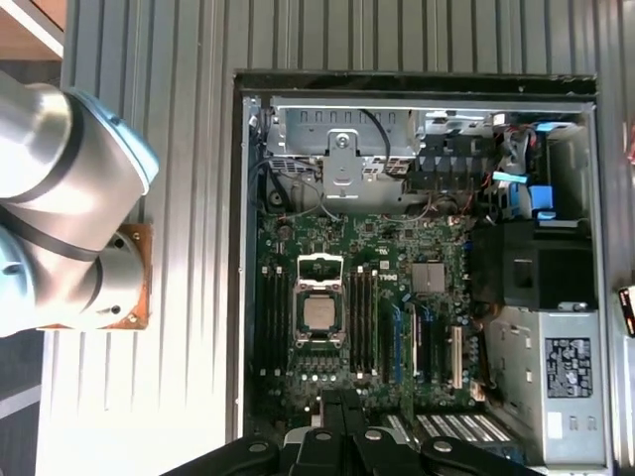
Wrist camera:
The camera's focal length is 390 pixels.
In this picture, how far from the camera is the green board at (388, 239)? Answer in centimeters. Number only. 58.0
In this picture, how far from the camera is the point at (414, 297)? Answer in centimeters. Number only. 57.3
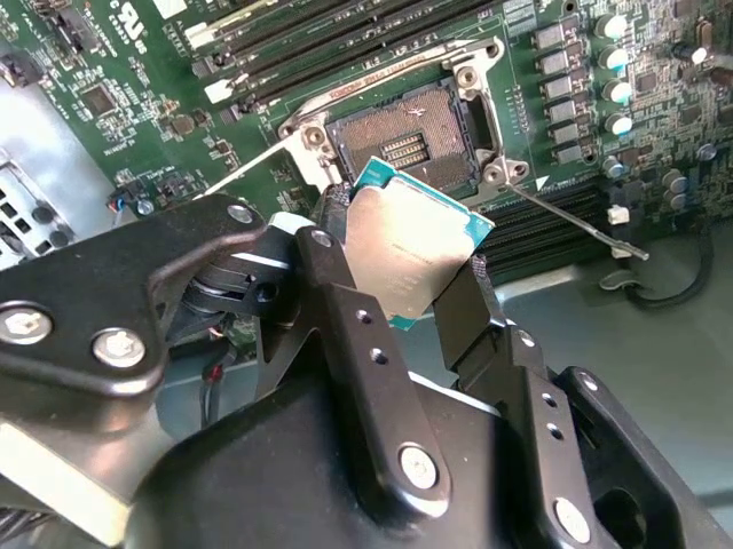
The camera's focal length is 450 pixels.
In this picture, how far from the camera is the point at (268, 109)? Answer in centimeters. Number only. 20.4
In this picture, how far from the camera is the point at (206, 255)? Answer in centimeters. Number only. 9.0
